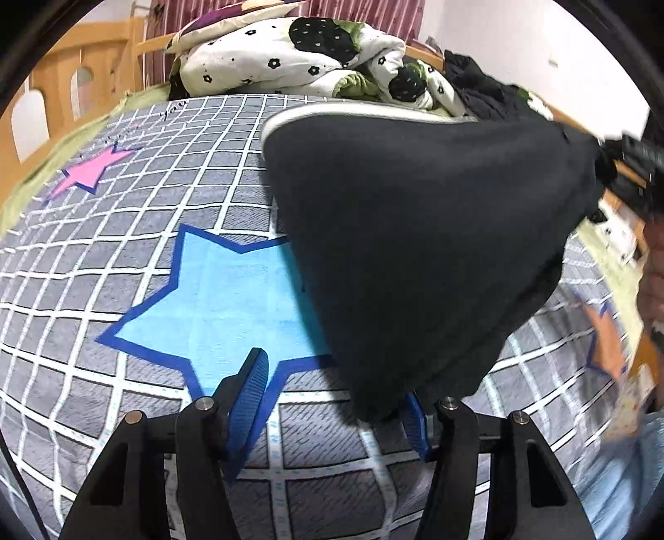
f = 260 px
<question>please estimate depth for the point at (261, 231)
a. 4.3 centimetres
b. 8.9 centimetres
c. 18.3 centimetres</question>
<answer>c.</answer>
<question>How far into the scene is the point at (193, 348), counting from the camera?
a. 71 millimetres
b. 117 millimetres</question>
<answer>b.</answer>
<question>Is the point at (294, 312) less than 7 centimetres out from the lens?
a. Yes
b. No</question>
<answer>b.</answer>
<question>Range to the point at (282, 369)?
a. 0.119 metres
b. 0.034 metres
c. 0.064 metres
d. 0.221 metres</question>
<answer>a.</answer>
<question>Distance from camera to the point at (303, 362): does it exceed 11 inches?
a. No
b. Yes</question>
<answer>a.</answer>
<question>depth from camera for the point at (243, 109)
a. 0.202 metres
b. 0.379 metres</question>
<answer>b.</answer>
